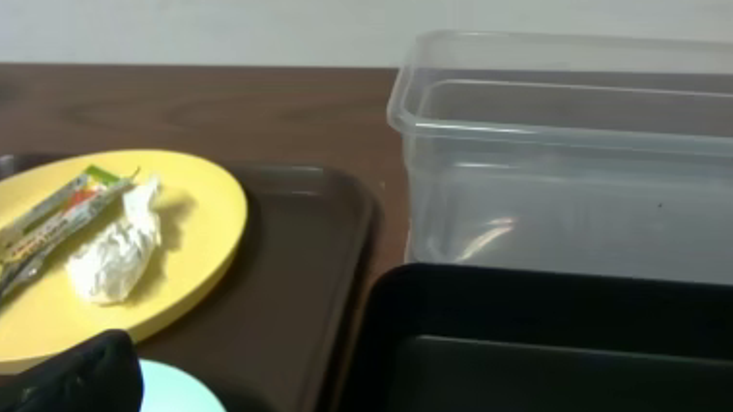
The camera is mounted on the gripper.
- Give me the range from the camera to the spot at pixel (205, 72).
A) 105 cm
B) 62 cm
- B
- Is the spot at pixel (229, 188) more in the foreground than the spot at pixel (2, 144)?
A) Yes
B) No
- A
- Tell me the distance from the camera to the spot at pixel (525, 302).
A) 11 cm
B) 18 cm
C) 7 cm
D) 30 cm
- D
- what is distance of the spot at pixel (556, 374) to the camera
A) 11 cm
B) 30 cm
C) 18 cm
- B
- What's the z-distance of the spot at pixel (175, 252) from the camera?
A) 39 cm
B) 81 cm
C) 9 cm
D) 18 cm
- A
